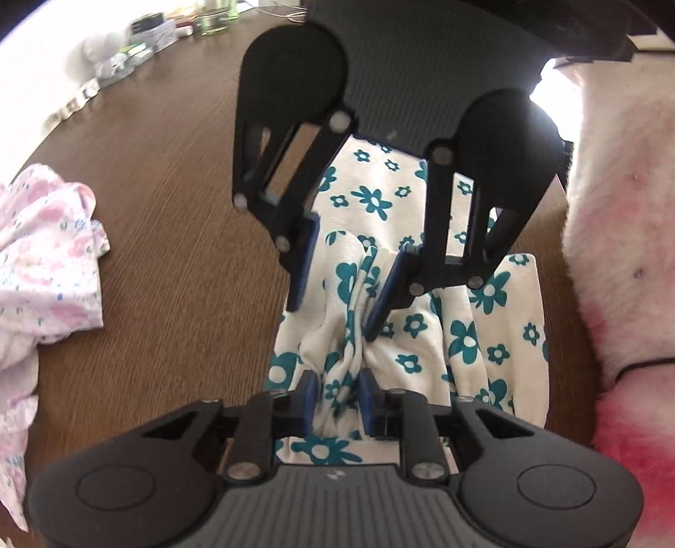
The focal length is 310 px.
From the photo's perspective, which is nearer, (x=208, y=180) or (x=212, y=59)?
(x=208, y=180)

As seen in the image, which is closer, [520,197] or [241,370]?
[520,197]

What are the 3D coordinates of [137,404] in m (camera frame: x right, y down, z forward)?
(-0.128, 0.063, 0.164)

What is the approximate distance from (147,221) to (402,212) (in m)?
0.209

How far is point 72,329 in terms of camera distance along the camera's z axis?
0.165m

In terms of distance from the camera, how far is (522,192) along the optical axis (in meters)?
0.099

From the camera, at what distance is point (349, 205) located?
21.5 cm

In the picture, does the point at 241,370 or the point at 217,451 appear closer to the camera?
the point at 217,451

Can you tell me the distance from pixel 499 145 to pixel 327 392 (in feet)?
0.436

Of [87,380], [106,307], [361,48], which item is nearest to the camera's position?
[361,48]

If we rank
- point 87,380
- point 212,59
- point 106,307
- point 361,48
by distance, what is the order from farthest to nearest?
point 212,59 → point 106,307 → point 87,380 → point 361,48

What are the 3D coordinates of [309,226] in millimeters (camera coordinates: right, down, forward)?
(-13, -34, 136)

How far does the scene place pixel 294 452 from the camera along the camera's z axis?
141mm

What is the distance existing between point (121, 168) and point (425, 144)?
1.045 feet

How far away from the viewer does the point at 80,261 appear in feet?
0.586

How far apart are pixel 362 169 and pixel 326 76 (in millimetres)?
148

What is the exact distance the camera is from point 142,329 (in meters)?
0.185

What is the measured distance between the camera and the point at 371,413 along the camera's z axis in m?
0.107

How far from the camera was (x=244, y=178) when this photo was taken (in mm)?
123

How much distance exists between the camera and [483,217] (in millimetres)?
109

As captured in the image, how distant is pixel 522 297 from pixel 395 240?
0.094 metres

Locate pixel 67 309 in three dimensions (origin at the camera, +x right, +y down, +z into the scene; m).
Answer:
(-0.183, 0.003, 0.155)

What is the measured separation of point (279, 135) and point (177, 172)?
0.201m
